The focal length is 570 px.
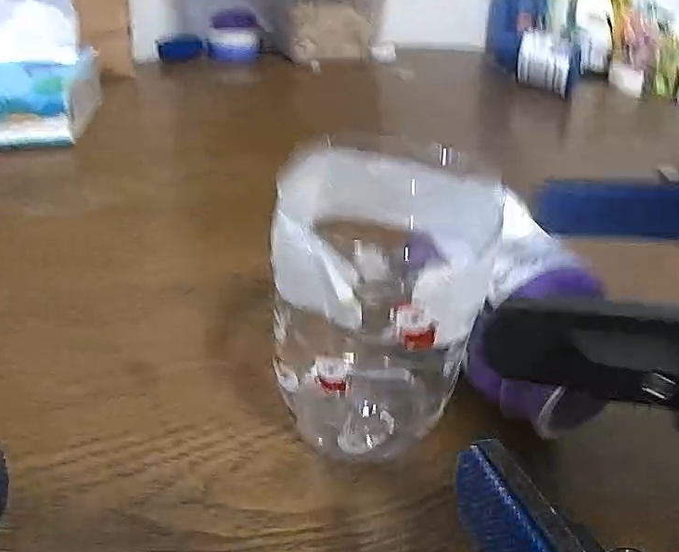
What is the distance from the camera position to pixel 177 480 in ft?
0.589

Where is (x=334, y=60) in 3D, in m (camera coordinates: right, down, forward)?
(0.001, -0.240, 0.610)

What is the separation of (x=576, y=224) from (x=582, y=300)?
0.075m

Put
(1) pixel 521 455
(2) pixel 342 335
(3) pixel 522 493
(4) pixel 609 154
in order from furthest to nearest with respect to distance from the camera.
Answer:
1. (4) pixel 609 154
2. (1) pixel 521 455
3. (2) pixel 342 335
4. (3) pixel 522 493

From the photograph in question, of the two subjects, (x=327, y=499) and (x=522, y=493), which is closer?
(x=522, y=493)

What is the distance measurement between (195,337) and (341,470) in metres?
0.089

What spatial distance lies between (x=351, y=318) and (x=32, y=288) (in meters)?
0.184

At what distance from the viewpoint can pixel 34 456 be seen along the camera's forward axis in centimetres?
17.6

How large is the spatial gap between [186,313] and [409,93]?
378mm

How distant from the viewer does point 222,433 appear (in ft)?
0.653

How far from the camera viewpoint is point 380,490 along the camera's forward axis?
0.186m

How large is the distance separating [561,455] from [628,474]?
31mm

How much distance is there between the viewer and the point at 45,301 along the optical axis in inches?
9.65

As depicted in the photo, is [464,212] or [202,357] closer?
[464,212]

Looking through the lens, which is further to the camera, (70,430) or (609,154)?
(609,154)

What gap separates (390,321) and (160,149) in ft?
0.984

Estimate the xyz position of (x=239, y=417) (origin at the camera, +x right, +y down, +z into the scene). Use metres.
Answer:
(-0.036, 0.053, 0.206)

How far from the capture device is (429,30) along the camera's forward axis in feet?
2.421

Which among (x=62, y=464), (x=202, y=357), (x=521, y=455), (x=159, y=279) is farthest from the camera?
(x=159, y=279)

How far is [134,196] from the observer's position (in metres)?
0.332

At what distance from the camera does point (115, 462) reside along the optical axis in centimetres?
18.1

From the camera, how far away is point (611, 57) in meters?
0.786

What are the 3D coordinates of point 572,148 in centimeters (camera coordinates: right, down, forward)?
(21.2, -11.1, 47.2)
